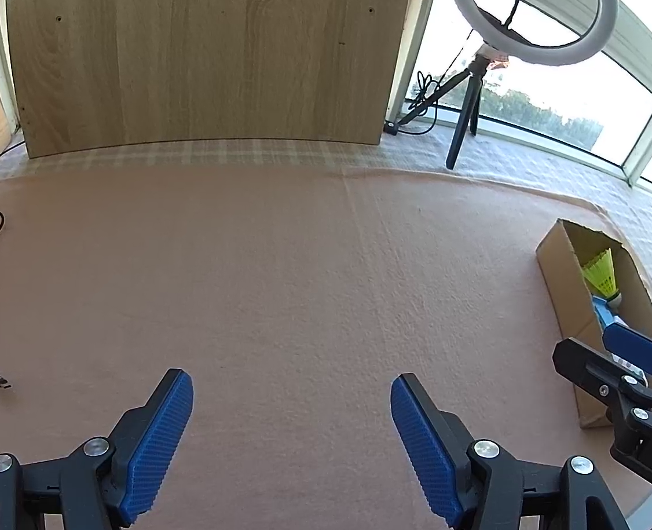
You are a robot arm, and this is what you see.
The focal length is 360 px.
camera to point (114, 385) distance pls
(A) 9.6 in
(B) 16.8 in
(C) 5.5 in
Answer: (A) 9.6 in
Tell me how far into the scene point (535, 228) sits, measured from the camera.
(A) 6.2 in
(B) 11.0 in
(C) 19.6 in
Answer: (C) 19.6 in
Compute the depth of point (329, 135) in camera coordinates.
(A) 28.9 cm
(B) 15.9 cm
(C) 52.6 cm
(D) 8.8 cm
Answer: (C) 52.6 cm
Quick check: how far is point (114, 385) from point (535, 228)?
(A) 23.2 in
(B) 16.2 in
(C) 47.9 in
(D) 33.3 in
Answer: (A) 23.2 in
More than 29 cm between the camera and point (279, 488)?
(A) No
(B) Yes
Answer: (A) No
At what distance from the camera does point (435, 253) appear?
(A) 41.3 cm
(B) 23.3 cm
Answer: (A) 41.3 cm
